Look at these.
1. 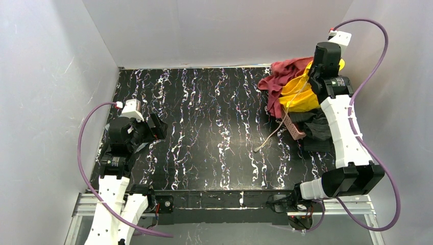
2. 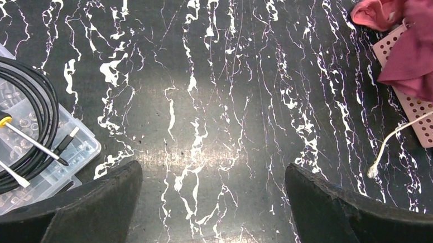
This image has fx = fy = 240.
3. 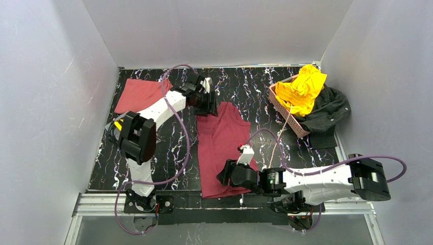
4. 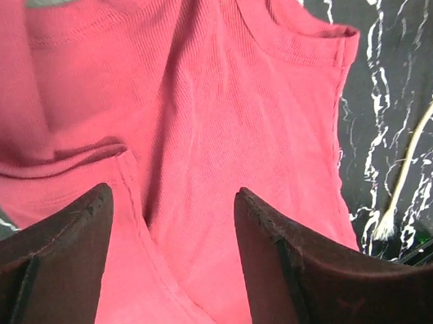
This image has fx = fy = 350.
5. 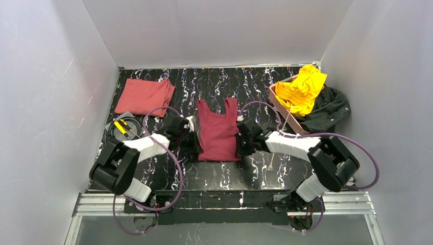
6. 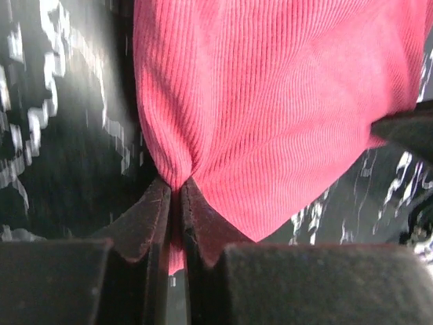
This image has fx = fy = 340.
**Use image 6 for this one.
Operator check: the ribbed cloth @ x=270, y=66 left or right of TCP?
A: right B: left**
A: right

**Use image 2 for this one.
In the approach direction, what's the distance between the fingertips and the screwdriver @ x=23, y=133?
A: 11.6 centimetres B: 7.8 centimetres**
B: 7.8 centimetres

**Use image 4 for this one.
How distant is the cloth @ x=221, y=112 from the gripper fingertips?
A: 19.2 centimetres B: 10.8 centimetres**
B: 10.8 centimetres

